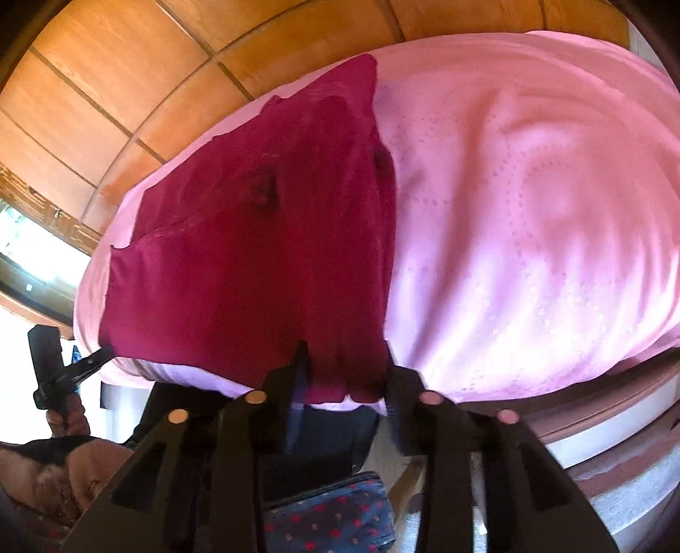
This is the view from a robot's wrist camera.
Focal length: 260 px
Prompt: Would you say the spot at (302,148) is behind the spot at (344,322), depth-wise, from the camera's view? True or false?
Response: True.

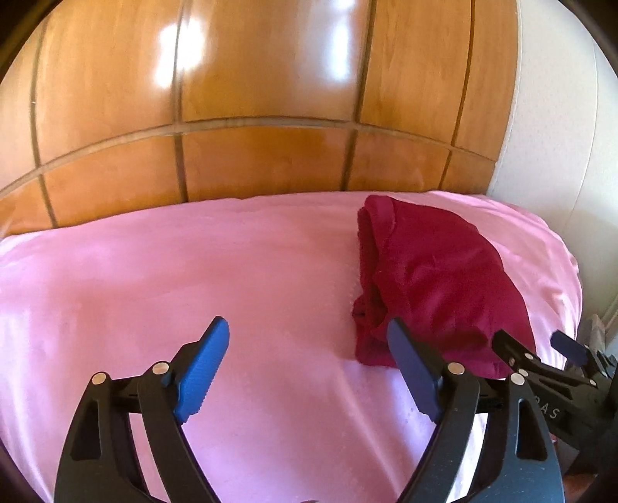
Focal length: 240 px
Prompt: Would you say the spot at (427,279) is behind the spot at (288,296), depth-wise, from the camera's view? True or false?
Response: False.

